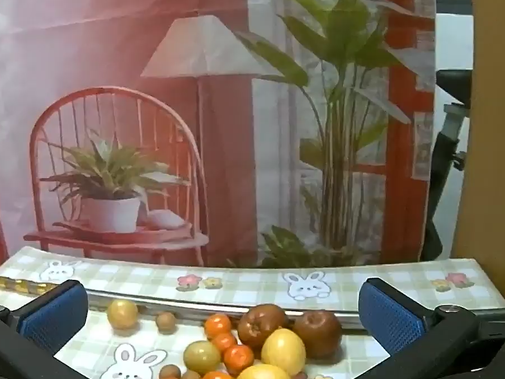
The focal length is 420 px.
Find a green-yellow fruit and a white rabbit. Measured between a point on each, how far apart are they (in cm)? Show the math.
Green-yellow fruit: at (284, 347), depth ≈ 47.3 cm
White rabbit: at (312, 286), depth ≈ 67.8 cm
Offset across the image ≈ 7.9 cm
Depth offset = 67.8 − 47.3 = 20.5 cm
Total distance = √(offset across the image² + depth offset²) = √(7.9² + 20.5²) = 22.0 cm
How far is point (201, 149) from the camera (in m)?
0.880
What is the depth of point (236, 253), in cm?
96.4
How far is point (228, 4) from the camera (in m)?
0.770
